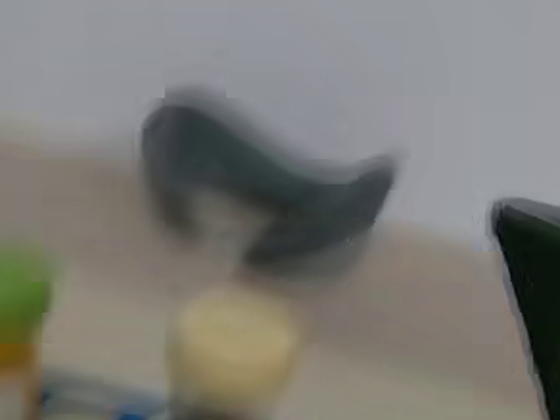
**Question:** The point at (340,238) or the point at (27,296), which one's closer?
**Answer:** the point at (27,296)

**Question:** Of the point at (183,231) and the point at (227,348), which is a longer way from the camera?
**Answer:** the point at (183,231)

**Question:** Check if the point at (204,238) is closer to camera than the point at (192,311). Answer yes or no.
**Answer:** no

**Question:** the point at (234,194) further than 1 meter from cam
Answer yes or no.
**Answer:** no

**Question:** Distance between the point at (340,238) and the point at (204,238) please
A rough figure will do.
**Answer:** 0.09 meters

